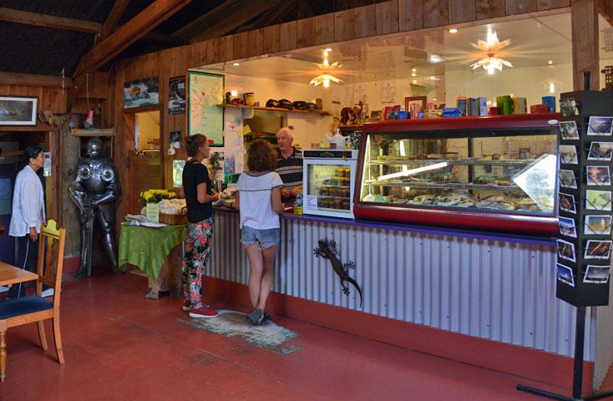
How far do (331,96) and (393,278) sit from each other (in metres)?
5.55

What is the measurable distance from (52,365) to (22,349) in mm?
535

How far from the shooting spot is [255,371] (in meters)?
4.05

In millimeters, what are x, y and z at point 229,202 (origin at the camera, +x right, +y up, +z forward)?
(-826, -22, 5872)

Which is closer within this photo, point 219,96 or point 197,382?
point 197,382

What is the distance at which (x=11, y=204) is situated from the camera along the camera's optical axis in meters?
7.54

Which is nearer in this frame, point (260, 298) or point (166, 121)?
point (260, 298)

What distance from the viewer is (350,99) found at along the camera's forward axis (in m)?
9.29

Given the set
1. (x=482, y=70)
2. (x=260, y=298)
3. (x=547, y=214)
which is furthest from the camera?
(x=482, y=70)

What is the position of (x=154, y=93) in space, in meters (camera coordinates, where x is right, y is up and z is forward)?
(-2.00, 1.41, 7.20)

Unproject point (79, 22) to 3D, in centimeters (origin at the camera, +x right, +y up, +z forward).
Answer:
(-277, 217, 672)

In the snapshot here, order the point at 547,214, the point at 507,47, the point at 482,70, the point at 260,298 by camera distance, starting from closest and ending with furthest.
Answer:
1. the point at 547,214
2. the point at 260,298
3. the point at 507,47
4. the point at 482,70

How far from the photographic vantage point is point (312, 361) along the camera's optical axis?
423cm

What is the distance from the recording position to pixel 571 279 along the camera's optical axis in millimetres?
3404

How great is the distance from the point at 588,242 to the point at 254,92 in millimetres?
5565

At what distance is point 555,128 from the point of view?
12.4ft

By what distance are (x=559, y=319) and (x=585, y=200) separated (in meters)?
0.90

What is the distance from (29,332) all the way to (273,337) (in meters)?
2.28

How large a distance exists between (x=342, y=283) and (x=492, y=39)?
321 cm

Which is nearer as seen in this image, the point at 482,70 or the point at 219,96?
the point at 219,96

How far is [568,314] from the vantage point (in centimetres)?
369

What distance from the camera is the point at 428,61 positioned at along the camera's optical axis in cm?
718

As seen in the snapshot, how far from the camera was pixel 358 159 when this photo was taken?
15.6 feet
